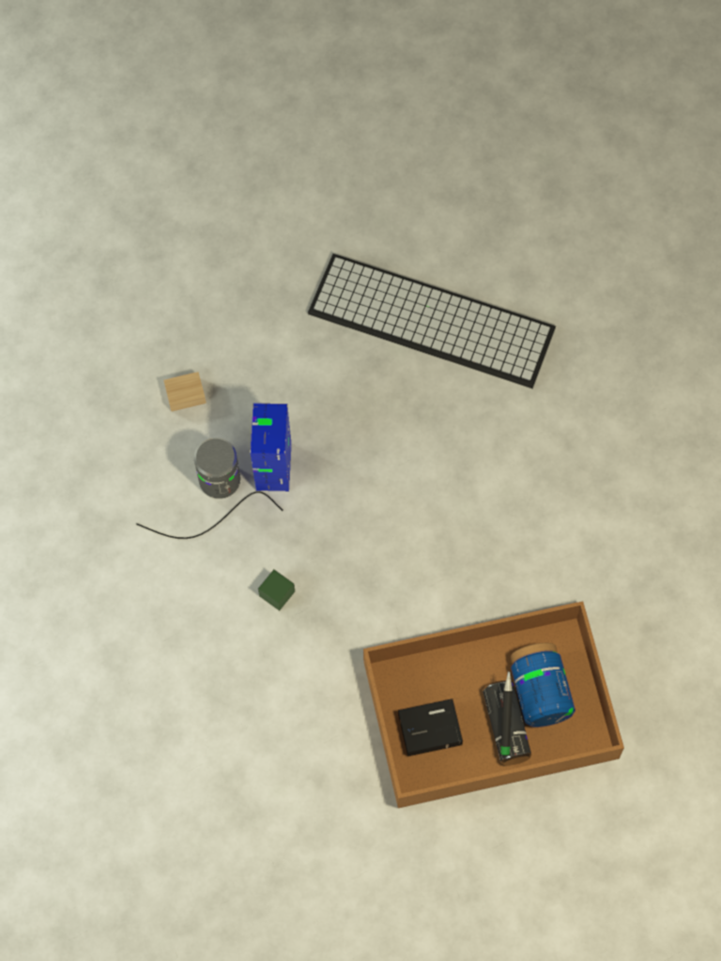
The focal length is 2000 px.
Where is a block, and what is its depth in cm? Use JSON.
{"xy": [184, 391], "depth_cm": 358.1}
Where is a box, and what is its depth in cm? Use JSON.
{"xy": [270, 447], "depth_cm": 338.1}
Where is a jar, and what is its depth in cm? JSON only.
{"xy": [542, 685], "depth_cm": 330.9}
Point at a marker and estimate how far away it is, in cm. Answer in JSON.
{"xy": [506, 717], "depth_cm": 328.4}
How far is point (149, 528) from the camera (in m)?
3.509
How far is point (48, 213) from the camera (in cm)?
375.2
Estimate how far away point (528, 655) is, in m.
3.335
